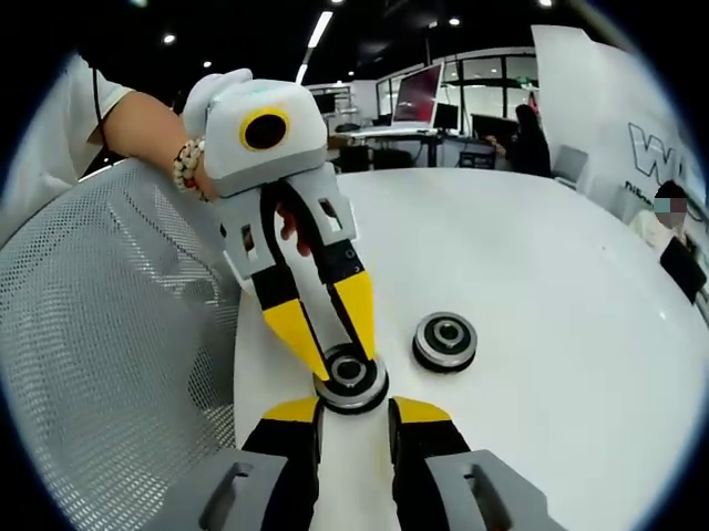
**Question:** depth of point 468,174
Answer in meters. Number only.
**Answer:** 0.569

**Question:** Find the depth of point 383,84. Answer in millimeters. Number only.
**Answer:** 4027

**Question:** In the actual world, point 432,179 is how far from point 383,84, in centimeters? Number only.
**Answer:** 562.5

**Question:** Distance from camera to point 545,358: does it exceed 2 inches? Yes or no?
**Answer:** Yes.

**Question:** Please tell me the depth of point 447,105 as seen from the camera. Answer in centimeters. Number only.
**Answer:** 201.0

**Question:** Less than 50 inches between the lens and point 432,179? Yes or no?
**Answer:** Yes.

